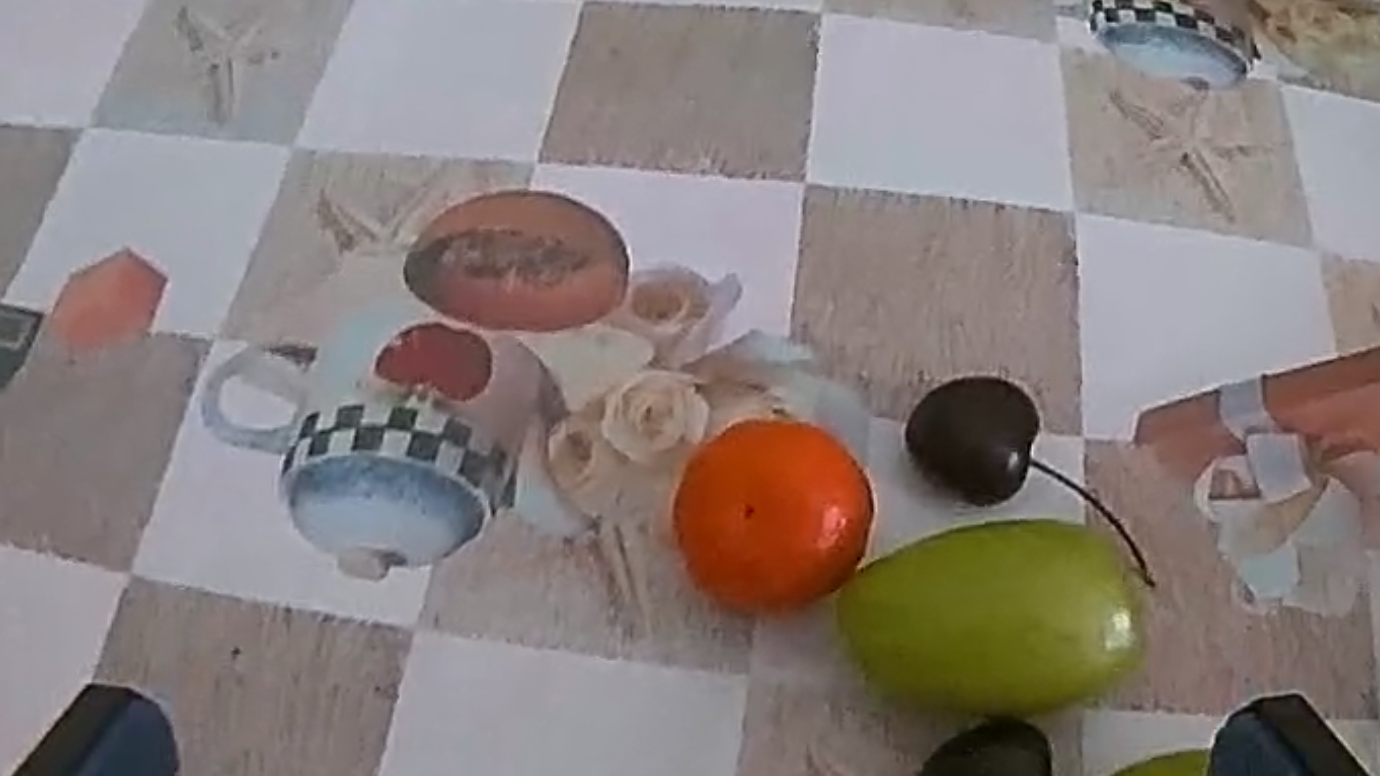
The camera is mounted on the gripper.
Seen from the camera, of the table at (461,41) and the cherry at (971,436) the further one is the table.
Edge to edge, the mandarin at (775,511) spans 0.038m.
In this image, the depth of the green fruit at (991,618) is roughly 0.207m.
From where the picture was taken, the mandarin at (775,511) is about 0.223m away.
